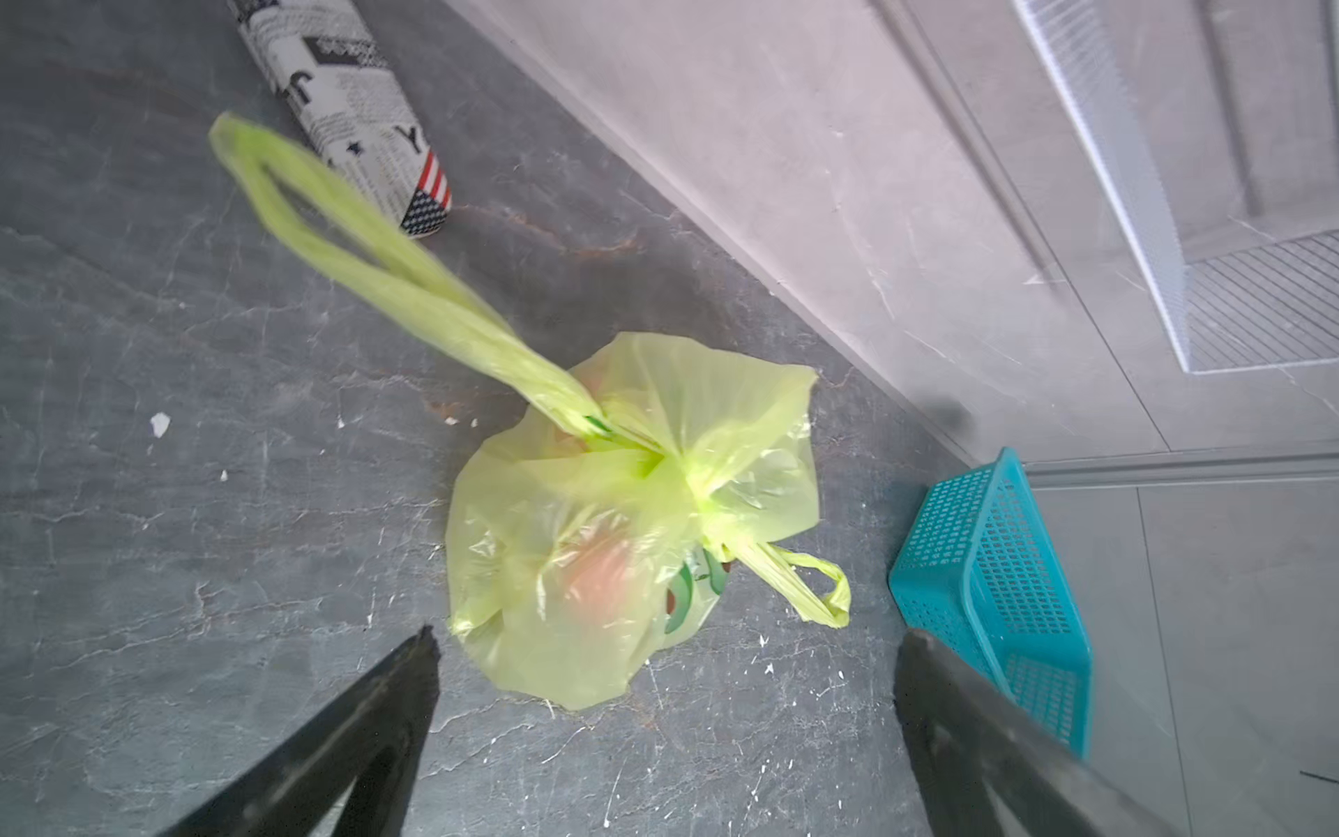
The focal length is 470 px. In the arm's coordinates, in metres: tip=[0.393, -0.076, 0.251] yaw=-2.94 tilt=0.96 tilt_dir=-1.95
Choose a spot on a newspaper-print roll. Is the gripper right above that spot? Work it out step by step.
Newspaper-print roll: pixel (346, 93)
Where the gripper would land: (419, 589)
Offset right in the image ~ -0.080 m
Offset up in the image ~ 0.251 m
Image right, in the arm's axes = (cos(yaw), sin(yaw)) = (cos(-2.94), sin(-2.94)) = (-0.980, -0.200)
Image up, in the arm's axes = (-sin(yaw), cos(yaw)) = (0.200, -0.980)
Move = offset right * image right + offset up * image up = -0.080 * (-0.980, -0.200) + 0.251 * (0.200, -0.980) = (0.129, -0.230) m
Target = tip + move = (0.393, -0.076) + (0.129, -0.230) = (0.522, -0.306) m
Distance to move = sqrt(0.129**2 + (-0.230)**2) = 0.264 m
Lined up (within 0.02 m)? 0.264 >= 0.02, so no
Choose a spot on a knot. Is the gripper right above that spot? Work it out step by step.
Knot: pixel (674, 471)
Where the gripper would land: (419, 589)
Offset right in the image ~ 0.087 m
Offset up in the image ~ 0.058 m
Image right, in the arm's axes = (cos(yaw), sin(yaw)) = (cos(-2.94), sin(-2.94)) = (-0.980, -0.200)
Image up, in the arm's axes = (-sin(yaw), cos(yaw)) = (0.200, -0.980)
Move = offset right * image right + offset up * image up = 0.087 * (-0.980, -0.200) + 0.058 * (0.200, -0.980) = (-0.074, -0.074) m
Target = tip + move = (0.393, -0.076) + (-0.074, -0.074) = (0.319, -0.150) m
Distance to move = sqrt((-0.074)**2 + (-0.074)**2) = 0.105 m
Lined up (within 0.02 m)? 0.105 >= 0.02, so no
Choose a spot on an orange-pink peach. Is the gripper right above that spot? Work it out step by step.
Orange-pink peach: pixel (600, 578)
Where the gripper would land: (419, 589)
Offset right in the image ~ 0.054 m
Offset up in the image ~ 0.008 m
Image right, in the arm's axes = (cos(yaw), sin(yaw)) = (cos(-2.94), sin(-2.94)) = (-0.980, -0.200)
Image up, in the arm's axes = (-sin(yaw), cos(yaw)) = (0.200, -0.980)
Move = offset right * image right + offset up * image up = 0.054 * (-0.980, -0.200) + 0.008 * (0.200, -0.980) = (-0.051, -0.019) m
Target = tip + move = (0.393, -0.076) + (-0.051, -0.019) = (0.342, -0.095) m
Distance to move = sqrt((-0.051)**2 + (-0.019)**2) = 0.054 m
Lined up (within 0.02 m)? 0.054 >= 0.02, so no
